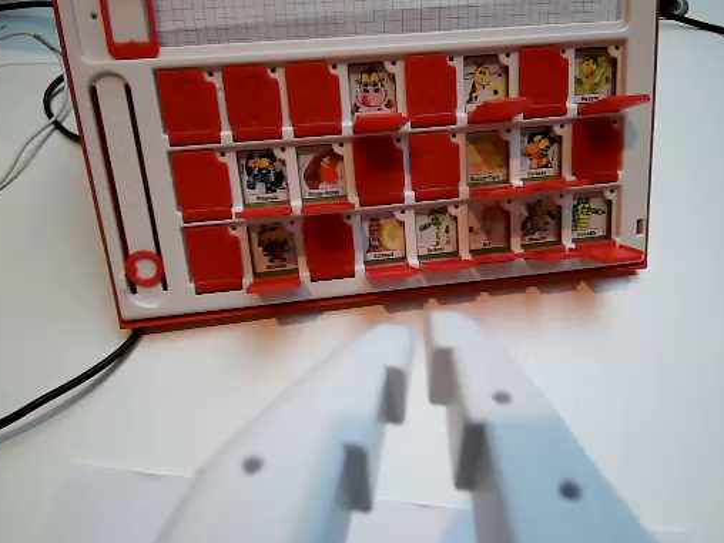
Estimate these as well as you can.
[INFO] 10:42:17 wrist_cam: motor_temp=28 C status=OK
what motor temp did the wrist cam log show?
The log shows a motor temp of 28 C.
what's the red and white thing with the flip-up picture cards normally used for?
playing a guessing game
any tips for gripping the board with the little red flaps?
hold the frame, avoid the flaps
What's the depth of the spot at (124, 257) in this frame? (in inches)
About 10.4in from the camera.
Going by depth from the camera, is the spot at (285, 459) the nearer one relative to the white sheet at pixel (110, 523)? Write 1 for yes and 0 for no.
1
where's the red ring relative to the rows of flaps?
The red ring is to the left of the bottom row of flaps.
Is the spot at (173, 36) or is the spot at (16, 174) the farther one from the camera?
Looks like the spot at (16, 174).
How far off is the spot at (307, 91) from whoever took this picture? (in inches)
It's roughly 10.1in from the lens.
